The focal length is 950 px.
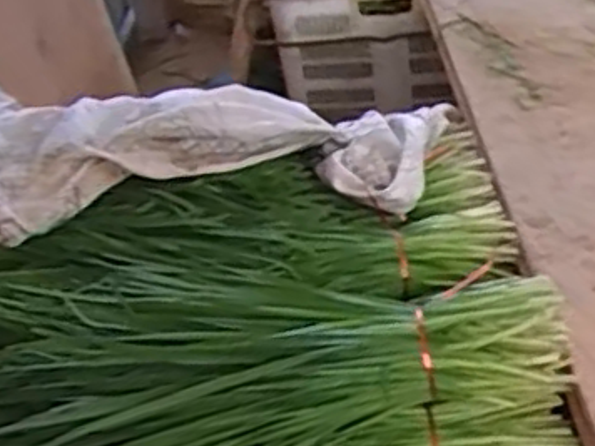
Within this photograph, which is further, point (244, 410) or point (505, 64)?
point (505, 64)

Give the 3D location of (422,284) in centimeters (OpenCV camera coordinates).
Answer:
(12.2, 6.1, 93.5)

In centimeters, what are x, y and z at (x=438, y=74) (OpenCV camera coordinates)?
(24.9, -26.2, 168.3)

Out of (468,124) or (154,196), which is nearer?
(154,196)

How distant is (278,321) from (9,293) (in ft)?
0.838

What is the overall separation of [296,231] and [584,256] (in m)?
0.276

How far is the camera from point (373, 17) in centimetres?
164.0

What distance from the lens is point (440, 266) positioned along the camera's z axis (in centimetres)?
94.2

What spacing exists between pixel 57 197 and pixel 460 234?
0.402 meters

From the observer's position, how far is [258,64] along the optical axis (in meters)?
1.771

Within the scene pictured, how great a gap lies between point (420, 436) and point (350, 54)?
1020 millimetres

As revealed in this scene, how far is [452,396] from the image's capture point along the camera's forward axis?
780mm

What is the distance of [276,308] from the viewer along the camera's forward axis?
0.817m

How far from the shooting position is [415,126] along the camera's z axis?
108.1 centimetres

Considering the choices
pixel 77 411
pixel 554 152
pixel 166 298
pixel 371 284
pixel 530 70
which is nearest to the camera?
pixel 77 411

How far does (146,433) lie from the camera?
74.1 centimetres

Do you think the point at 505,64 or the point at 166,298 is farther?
the point at 505,64

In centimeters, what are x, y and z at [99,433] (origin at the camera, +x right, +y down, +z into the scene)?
(-15.4, 16.4, 73.9)

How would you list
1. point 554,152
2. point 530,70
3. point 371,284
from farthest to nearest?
1. point 530,70
2. point 554,152
3. point 371,284

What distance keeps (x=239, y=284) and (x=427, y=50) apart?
89.2 centimetres

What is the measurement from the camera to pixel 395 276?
0.937 m

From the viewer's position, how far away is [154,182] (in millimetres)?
973

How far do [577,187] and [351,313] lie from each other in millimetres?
347
